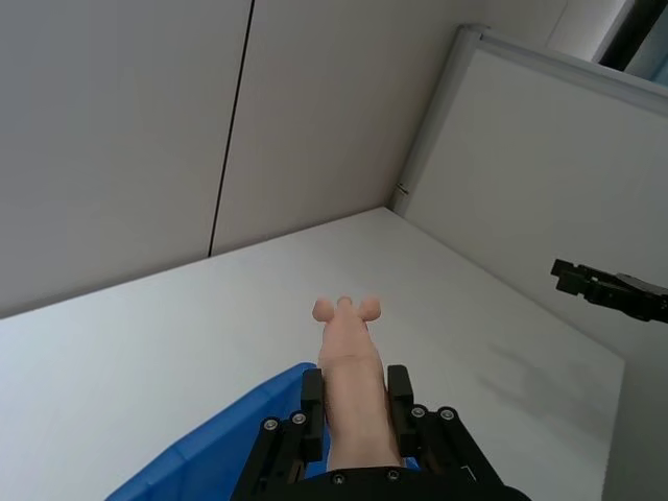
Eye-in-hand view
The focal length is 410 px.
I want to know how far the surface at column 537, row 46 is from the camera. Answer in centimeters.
About 63.0 centimeters.
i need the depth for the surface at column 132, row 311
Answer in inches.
Depth: 16.8 inches.
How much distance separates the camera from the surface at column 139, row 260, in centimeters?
About 46.7 centimeters from the camera.
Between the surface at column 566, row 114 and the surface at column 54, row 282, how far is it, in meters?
Estimated: 0.708 meters.
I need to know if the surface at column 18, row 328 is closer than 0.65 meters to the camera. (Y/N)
Y
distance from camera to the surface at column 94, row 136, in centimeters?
Maybe 35.6 centimeters.
